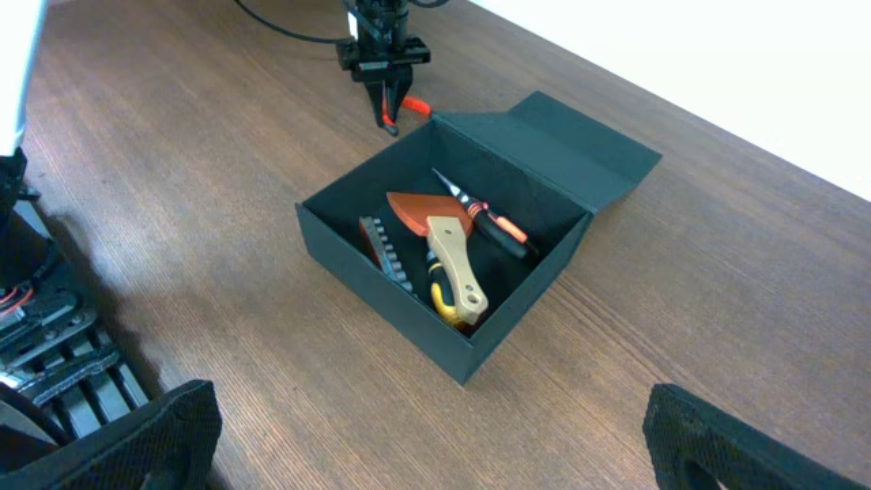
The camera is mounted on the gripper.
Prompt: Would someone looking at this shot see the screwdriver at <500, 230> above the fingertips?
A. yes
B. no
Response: A. yes

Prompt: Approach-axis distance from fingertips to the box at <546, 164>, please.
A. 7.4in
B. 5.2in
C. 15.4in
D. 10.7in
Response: C. 15.4in

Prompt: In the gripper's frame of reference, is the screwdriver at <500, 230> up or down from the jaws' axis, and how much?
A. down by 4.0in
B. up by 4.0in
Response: A. down by 4.0in

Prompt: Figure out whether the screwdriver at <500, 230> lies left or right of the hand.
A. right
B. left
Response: A. right

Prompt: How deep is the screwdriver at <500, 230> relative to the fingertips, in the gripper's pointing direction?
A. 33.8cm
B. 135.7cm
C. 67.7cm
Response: A. 33.8cm

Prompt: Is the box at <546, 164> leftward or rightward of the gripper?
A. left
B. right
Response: B. right

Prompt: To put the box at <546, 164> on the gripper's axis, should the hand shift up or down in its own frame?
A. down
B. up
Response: A. down

